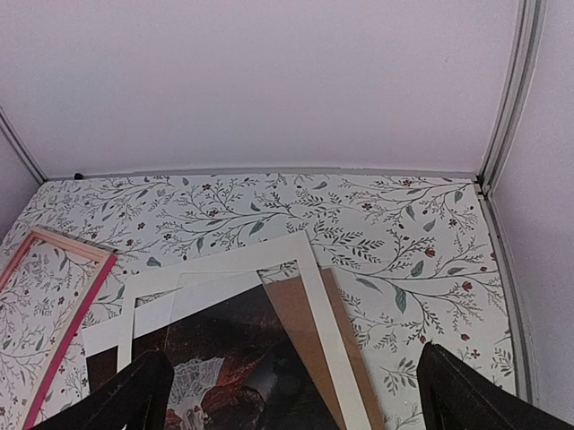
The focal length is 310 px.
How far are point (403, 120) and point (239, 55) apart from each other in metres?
0.286

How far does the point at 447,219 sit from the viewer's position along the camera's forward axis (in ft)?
1.448

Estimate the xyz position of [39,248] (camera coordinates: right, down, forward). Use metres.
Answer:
(-0.563, 0.080, 0.530)

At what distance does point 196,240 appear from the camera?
0.484m

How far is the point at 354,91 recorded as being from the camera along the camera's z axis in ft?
1.474

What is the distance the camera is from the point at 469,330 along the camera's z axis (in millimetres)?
321

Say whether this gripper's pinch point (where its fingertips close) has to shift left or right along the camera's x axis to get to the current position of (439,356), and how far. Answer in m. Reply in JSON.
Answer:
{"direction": "right", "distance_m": 0.045}

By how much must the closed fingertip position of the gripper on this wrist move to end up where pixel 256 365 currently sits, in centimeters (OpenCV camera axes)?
(-4.0, 13.0, 24.0)

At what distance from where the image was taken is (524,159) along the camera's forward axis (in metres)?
0.377

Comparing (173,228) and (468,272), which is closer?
(468,272)

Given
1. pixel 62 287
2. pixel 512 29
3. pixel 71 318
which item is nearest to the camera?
pixel 512 29

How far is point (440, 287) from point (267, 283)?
9.35 inches

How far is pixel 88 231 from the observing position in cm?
54.0

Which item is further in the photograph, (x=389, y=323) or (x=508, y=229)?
(x=508, y=229)

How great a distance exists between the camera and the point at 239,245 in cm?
46.4

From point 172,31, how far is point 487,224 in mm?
596

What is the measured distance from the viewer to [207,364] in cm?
34.1

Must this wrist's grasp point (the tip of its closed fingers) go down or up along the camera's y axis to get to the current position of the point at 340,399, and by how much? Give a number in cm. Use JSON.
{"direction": "down", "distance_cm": 15.5}

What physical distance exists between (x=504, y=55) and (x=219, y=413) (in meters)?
0.629

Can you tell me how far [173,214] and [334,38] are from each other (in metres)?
0.404

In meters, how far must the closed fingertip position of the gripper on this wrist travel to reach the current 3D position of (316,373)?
0.263

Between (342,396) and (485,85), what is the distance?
0.489m

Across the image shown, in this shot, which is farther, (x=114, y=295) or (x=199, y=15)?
(x=114, y=295)

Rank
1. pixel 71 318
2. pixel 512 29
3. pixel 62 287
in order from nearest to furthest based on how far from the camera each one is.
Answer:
pixel 512 29, pixel 71 318, pixel 62 287

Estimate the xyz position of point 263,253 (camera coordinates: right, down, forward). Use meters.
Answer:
(-0.038, 0.060, 0.448)

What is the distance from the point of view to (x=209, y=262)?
1.480ft

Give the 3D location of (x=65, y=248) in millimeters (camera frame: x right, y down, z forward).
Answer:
(-463, 73, 517)
